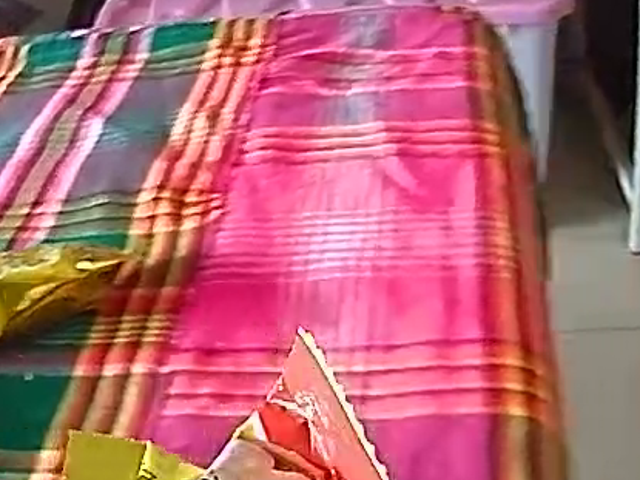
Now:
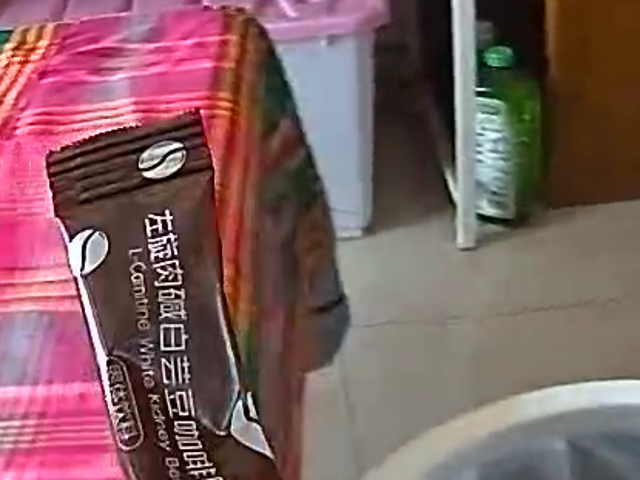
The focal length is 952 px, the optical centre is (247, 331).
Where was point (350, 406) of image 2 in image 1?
hidden
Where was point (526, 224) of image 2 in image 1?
out of view
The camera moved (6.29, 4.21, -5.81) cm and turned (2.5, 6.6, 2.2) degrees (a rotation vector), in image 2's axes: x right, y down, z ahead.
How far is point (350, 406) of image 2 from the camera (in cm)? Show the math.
Same point in image 1: hidden, so can't triangulate
Estimated depth ≈ 101.2 cm
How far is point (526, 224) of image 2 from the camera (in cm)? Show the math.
Same point in image 1: out of view, so can't triangulate
Estimated depth ≈ 122.2 cm
